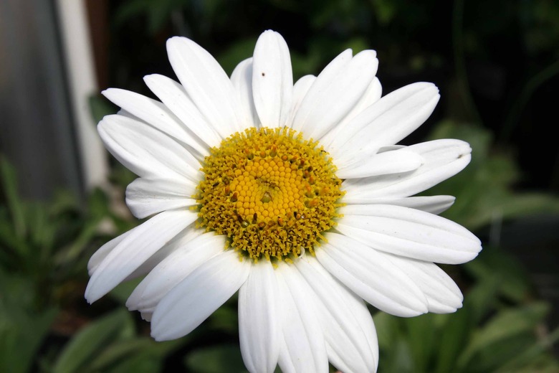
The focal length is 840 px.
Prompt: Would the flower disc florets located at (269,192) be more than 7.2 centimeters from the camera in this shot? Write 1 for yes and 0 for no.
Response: 1

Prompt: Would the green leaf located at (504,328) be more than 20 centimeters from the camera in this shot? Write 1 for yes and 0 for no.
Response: 1

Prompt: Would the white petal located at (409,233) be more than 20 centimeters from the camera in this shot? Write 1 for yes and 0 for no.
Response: 0

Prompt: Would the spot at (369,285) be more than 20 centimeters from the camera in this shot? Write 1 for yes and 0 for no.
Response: 0

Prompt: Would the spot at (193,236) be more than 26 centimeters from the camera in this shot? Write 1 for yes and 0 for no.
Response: 0

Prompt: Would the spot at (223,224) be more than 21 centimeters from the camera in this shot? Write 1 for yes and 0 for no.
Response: 0

